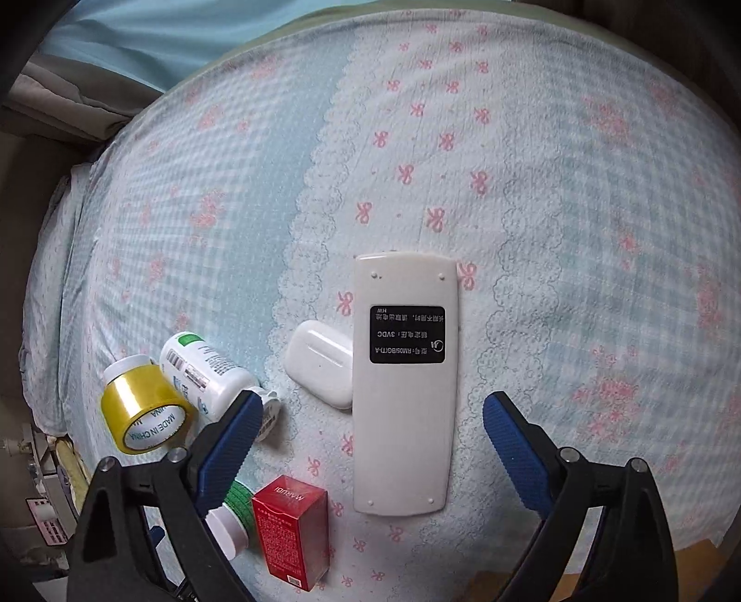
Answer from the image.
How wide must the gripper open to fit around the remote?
5.9 centimetres
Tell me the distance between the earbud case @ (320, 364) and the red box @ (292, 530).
12.1 centimetres
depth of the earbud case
16.9 centimetres
